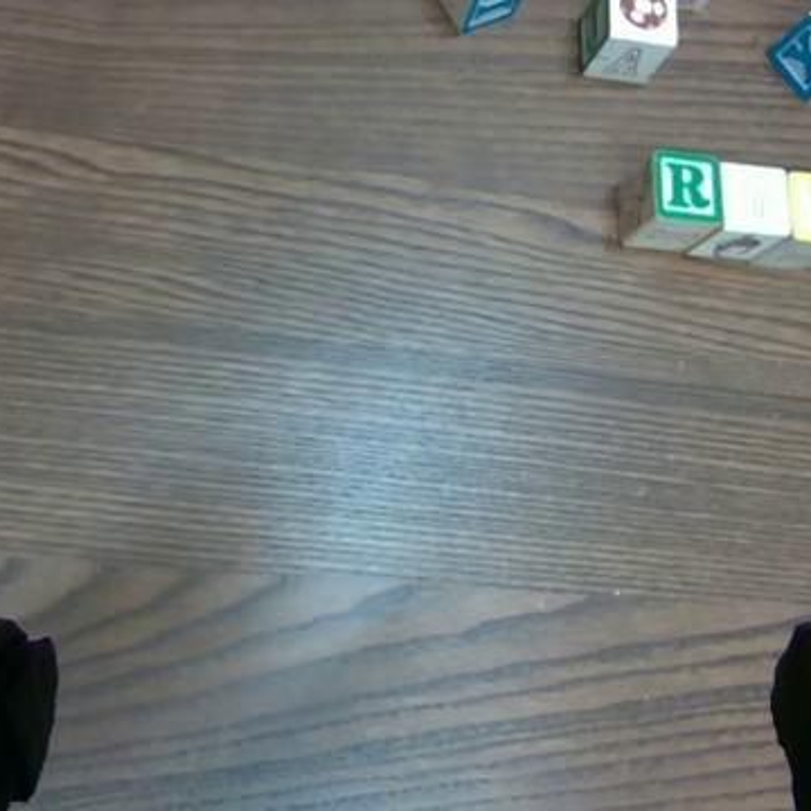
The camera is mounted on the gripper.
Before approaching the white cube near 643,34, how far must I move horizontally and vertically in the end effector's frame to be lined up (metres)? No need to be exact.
To center the white cube near 643,34 on the tool axis, the gripper moves 0.11 m right and 0.08 m up.
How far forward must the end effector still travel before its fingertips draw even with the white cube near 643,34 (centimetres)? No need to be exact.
The along-axis distance from the fingertips to the white cube near 643,34 works out to 27 cm.
